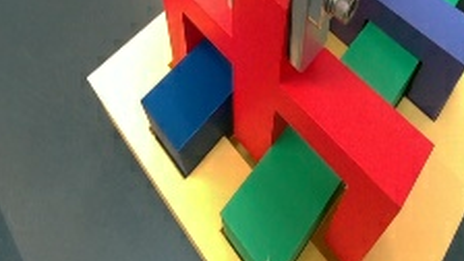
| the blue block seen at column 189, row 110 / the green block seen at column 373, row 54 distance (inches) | 5 |
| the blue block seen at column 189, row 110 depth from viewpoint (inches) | 7 |
